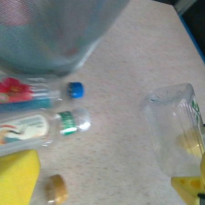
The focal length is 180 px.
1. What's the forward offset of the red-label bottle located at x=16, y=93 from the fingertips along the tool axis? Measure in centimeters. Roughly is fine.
About 16 cm.
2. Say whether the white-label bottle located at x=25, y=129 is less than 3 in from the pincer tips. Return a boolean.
False
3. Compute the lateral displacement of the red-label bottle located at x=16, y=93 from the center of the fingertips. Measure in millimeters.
Should be 149 mm to the left.
